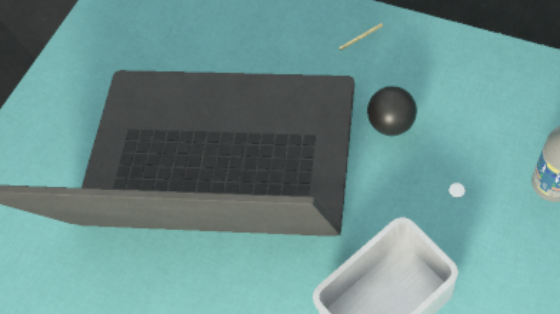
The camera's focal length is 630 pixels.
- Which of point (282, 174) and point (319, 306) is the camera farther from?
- Point (282, 174)
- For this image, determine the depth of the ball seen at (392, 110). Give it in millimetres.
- 804 mm
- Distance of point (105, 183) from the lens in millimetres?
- 892 mm
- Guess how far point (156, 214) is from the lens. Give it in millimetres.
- 732 mm
